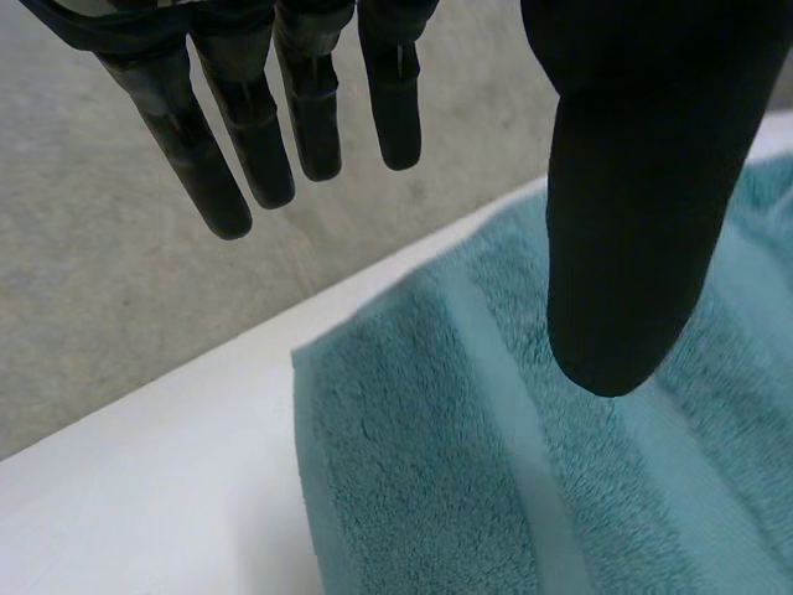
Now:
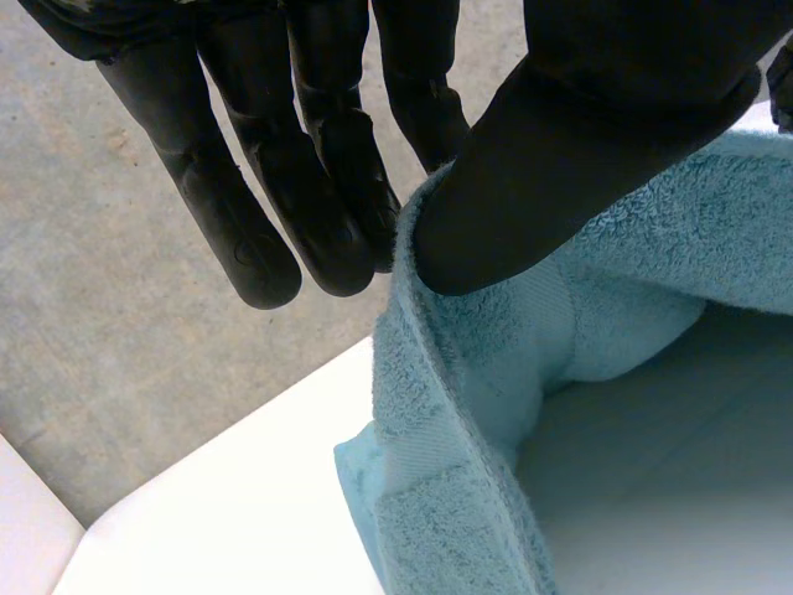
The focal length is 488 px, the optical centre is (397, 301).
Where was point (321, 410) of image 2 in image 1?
[172, 424]
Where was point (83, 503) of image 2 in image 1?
out of view
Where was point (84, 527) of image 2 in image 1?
out of view
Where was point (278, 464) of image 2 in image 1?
[99, 495]
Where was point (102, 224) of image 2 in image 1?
out of view
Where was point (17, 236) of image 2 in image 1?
out of view
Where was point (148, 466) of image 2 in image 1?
out of view
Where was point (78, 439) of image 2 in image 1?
out of view
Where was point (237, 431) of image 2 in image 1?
[64, 439]
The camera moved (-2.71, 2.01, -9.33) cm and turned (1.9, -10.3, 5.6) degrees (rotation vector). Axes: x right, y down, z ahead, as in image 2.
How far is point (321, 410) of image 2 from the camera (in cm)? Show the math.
Match in image 1: (172, 424)
Lens distortion: small
With the camera's turn undone = (172, 424) rotated by (-1.9, 10.3, -5.6) degrees = (282, 450)
Parallax in y = 450 - 410 = 40 px
Pixels from centre = 450 - 301 = 149 px
Depth = (focal length · move down - pixels from centre · move ahead) / parallax = (488 · 2.01 - 149 · (-9.33)) / 40 = (980.88 - (-1390.17)) / 40 = 2371.05 / 40 = 59.3 cm
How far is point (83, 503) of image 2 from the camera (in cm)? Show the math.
Match in image 1: out of view, so can't triangulate
Depth ≈ 65.2 cm
